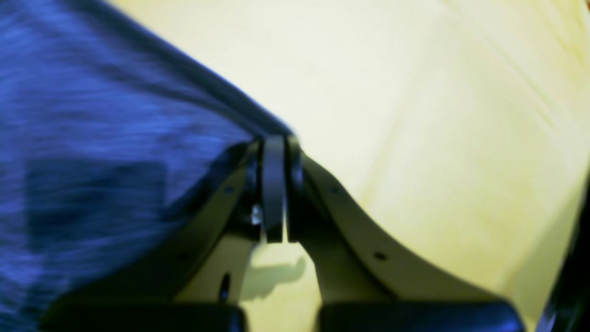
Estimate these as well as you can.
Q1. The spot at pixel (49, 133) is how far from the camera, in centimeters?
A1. Somewhere near 10.3 centimeters.

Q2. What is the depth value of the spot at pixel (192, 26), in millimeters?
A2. Around 120 millimeters.

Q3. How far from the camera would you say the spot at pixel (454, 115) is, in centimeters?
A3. Approximately 21.0 centimeters.

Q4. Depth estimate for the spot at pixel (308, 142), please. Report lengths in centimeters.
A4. Approximately 15.6 centimeters.

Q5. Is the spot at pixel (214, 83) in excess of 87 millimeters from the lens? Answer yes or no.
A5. Yes

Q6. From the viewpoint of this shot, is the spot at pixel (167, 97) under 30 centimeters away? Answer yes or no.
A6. Yes

